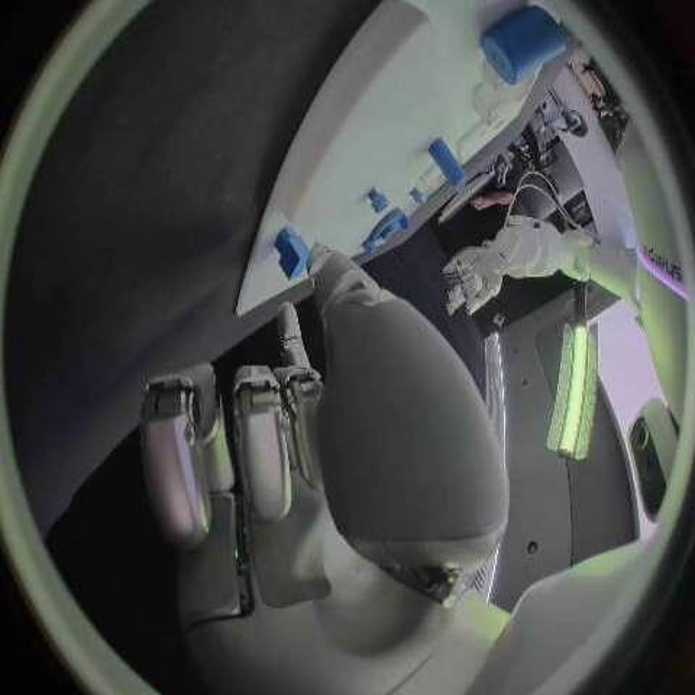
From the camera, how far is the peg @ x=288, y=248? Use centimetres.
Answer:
Roughly 12.2 cm.
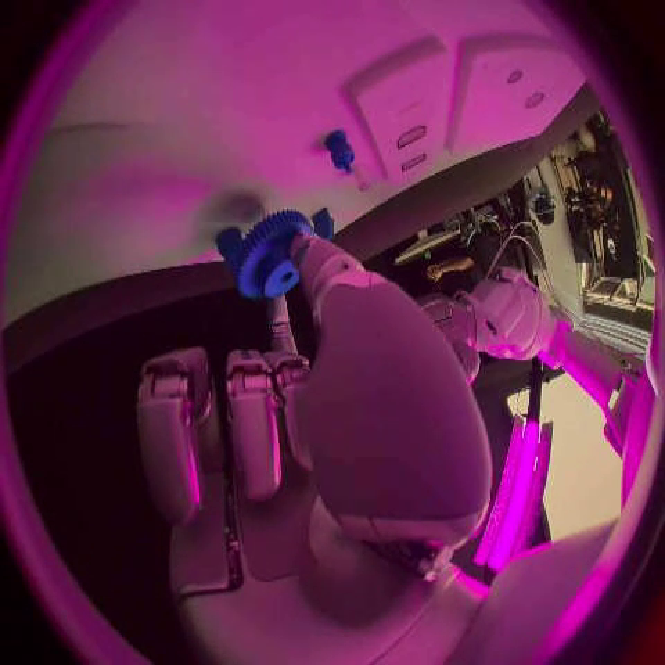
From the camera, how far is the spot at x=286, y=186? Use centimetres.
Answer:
Roughly 12.2 cm.
